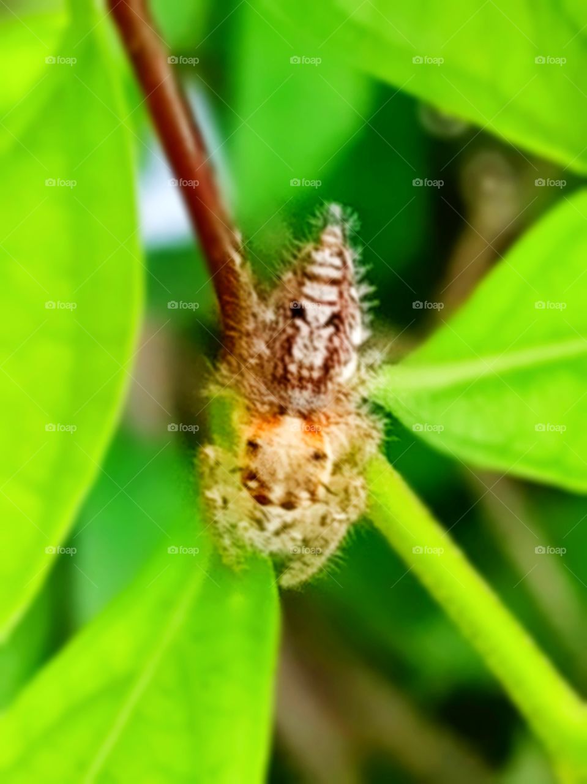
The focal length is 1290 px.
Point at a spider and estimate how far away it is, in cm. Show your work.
Location: (296, 411)
Opposite edges: (281, 584), (330, 204)
Span in the image = √((330 − 281)² + (584 − 204)²) = 383 px
Actual span ≈ 1.2 cm
Distance = focal length × actual span / span in the image = 1290 × 1.2 / 383 = 4.0 cm
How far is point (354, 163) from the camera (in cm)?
4.3
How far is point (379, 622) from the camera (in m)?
0.04
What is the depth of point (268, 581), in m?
0.04
